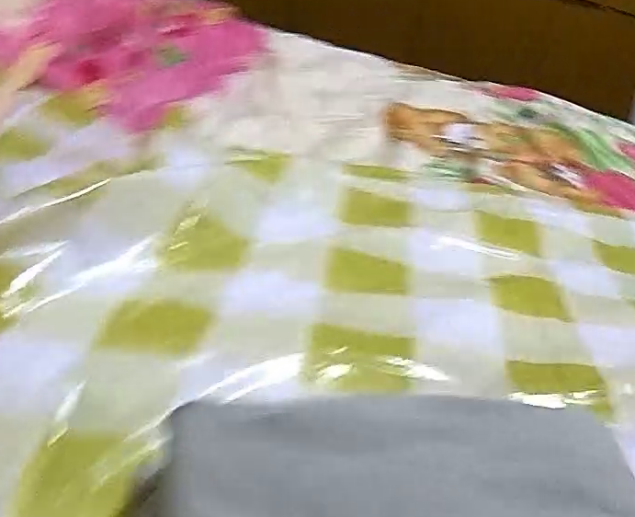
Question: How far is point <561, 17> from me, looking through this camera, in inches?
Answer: 86.7 in, roughly.

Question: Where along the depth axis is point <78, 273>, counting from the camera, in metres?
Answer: Roughly 0.402 m.

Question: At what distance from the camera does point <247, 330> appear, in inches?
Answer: Approximately 14.7 in.

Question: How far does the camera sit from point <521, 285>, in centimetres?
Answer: Point <521, 285> sits about 47.5 cm away.

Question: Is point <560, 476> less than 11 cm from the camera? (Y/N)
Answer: N

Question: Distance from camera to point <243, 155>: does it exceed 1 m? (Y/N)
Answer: N

